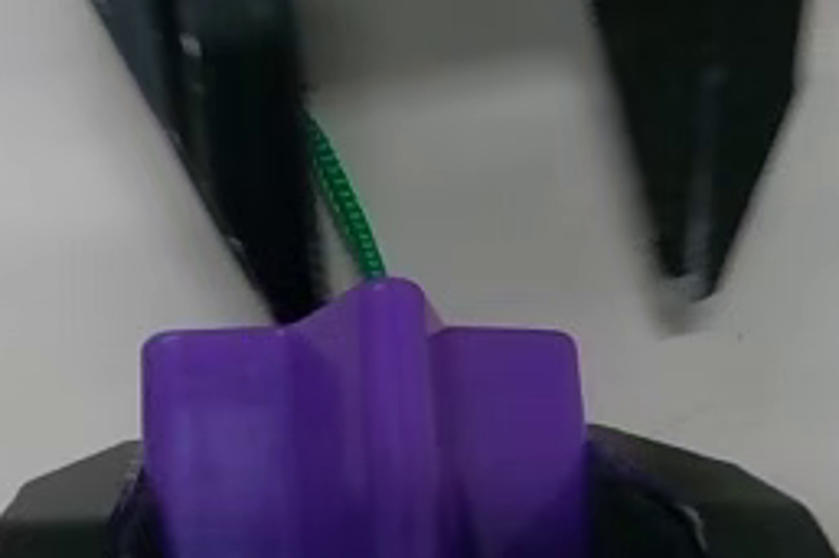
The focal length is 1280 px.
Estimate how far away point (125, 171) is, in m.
0.12
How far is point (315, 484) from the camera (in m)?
0.09
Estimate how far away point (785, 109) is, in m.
0.10
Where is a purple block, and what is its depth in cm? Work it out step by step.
Pixel: (367, 474)
Edge pixels: (160, 513), (584, 495)
Size in the image = sqrt((584 - 160)^2 + (513 - 495)^2) = 424 px
True size: about 2.9 cm
Depth = focal length * true size / size in the image = 1280 * 2.9 / 424 = 8.8 cm
